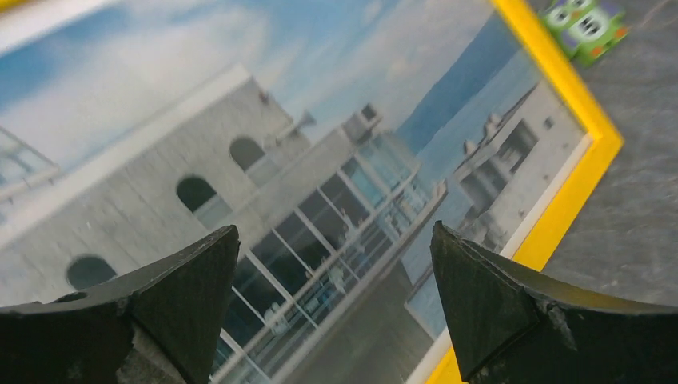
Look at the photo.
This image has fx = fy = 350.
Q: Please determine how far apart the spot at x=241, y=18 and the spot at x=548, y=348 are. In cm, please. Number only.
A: 21.4
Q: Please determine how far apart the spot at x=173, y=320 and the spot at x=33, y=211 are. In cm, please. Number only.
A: 11.8
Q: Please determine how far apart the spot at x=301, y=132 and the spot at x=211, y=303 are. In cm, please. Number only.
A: 11.8
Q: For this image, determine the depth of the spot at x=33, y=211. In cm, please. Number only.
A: 15.5
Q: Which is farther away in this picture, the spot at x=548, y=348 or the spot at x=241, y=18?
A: spot at x=241, y=18
